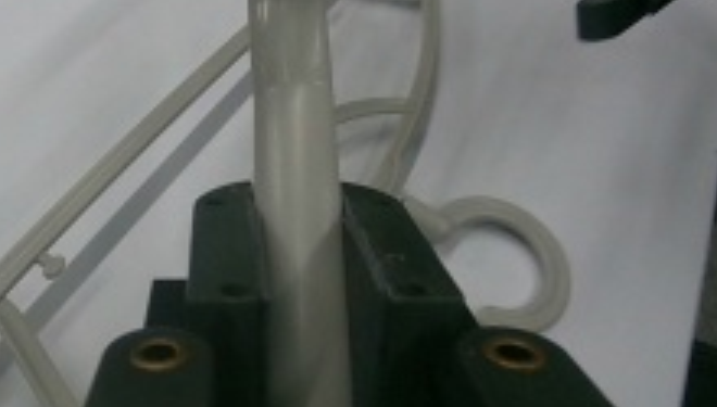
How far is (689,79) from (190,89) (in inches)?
11.22

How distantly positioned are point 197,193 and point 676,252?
0.223 metres

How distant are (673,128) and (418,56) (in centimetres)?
13.9

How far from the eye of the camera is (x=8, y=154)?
12.19 inches

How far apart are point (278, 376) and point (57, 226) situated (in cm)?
22.8

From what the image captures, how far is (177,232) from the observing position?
30.3cm

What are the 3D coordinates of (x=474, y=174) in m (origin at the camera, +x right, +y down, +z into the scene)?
(0.055, -0.015, 0.362)

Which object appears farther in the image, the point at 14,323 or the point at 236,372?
the point at 14,323

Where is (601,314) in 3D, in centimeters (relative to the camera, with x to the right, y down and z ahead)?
(10.1, 4.7, 32.5)

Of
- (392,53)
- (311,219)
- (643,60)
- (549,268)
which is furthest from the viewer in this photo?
(643,60)

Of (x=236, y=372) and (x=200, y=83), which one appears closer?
(x=236, y=372)

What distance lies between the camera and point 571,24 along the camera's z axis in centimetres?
45.5

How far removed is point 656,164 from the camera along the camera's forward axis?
15.38 inches

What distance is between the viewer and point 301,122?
117 mm

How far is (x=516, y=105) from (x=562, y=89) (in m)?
0.033

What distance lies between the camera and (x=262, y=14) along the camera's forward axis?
13.0 centimetres

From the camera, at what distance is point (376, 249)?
3.56 inches

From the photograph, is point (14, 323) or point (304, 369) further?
point (14, 323)

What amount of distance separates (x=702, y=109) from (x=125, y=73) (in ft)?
1.035

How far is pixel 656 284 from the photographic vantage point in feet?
1.119

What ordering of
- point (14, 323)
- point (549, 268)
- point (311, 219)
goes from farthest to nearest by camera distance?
point (549, 268), point (14, 323), point (311, 219)

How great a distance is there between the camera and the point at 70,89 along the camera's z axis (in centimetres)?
34.2

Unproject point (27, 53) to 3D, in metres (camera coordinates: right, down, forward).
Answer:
(-0.176, -0.080, 0.352)
